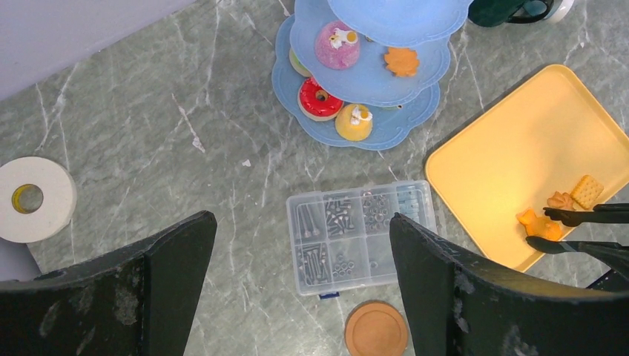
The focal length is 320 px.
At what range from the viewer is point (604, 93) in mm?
528

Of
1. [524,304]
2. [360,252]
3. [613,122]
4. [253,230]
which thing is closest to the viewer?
[524,304]

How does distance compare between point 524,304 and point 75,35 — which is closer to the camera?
point 524,304

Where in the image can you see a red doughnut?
(320,99)

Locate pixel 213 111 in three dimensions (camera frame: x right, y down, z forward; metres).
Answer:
(-0.153, -0.104, 0.487)

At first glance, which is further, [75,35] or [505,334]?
[75,35]

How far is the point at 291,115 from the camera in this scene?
0.49m

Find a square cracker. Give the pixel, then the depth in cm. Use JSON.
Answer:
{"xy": [586, 190], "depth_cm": 49.4}

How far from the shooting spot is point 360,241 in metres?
0.44

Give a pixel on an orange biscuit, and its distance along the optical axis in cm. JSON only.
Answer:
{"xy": [538, 224], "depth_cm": 48.3}

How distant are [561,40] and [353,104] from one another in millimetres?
391

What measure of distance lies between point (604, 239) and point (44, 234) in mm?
836

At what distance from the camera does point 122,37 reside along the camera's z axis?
49.2 centimetres

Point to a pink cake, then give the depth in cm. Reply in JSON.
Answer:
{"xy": [337, 46], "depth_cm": 36.4}

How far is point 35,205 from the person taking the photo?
1.477 ft

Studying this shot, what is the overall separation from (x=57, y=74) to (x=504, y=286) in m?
0.62

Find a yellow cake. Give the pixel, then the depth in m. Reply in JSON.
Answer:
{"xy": [354, 123], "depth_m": 0.454}

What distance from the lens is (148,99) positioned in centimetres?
48.3

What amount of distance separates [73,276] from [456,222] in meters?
0.50

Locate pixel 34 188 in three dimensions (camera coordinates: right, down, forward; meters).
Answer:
(-0.399, 0.012, 0.452)

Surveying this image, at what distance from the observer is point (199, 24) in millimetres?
503

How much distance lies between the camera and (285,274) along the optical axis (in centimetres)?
46.3
